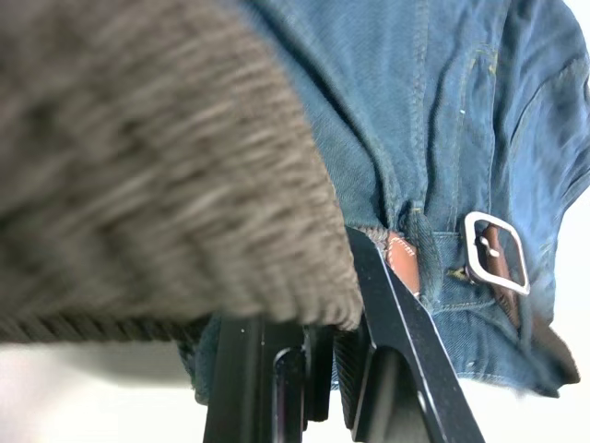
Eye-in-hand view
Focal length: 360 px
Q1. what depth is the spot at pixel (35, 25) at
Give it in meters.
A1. 0.069 m

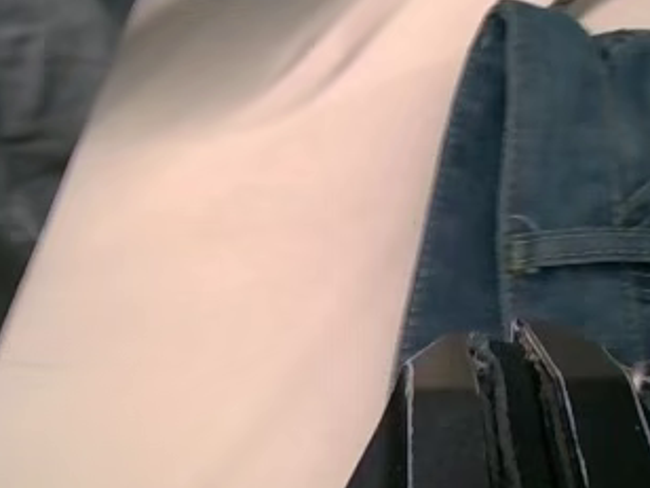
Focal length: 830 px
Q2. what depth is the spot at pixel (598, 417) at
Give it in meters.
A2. 0.067 m

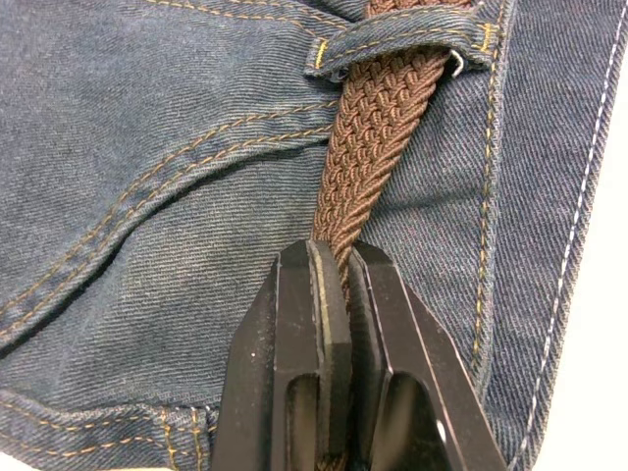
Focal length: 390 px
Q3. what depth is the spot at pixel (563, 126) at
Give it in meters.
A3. 0.094 m

